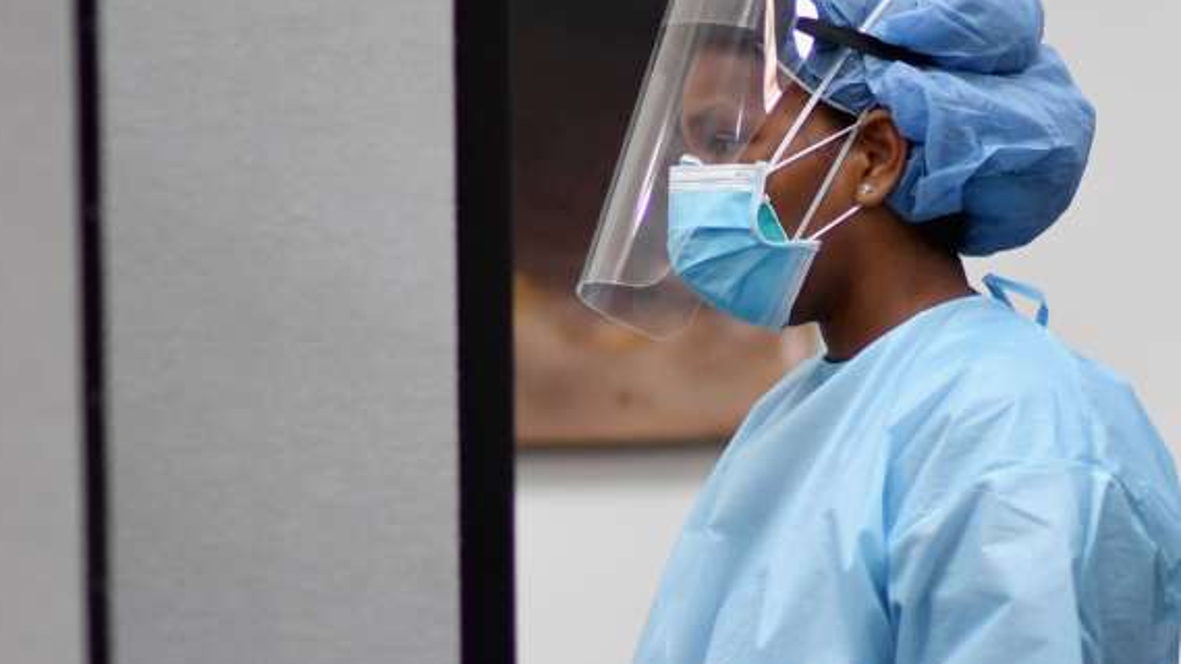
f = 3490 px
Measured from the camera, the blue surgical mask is two hundred forty-nine centimetres away.
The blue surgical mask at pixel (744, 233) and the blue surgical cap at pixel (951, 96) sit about seventeen centimetres from each other.
